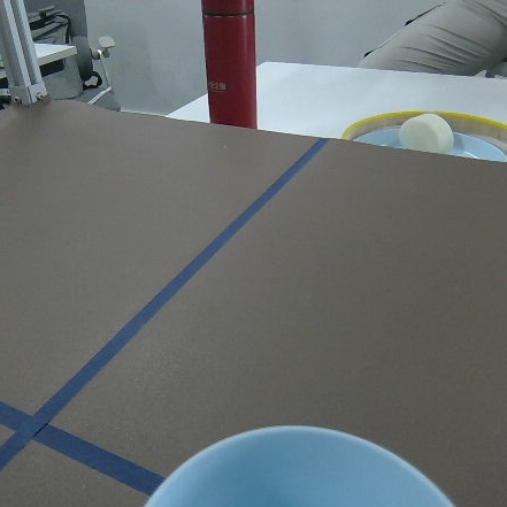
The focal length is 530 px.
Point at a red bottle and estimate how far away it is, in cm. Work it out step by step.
Location: (230, 63)
Edge pixels: (206, 65), (256, 63)
Apparent span = √((256 - 206)² + (65 - 63)²) = 50 px
Physical span ≈ 6.1 cm
Depth = focal length · physical span / apparent span = 530 · 6.1 / 50 = 64.7 cm
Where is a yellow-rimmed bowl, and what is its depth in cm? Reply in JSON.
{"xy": [505, 135], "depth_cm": 64.8}
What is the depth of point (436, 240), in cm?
37.3
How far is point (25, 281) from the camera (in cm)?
35.9
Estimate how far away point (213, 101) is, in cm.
67.9
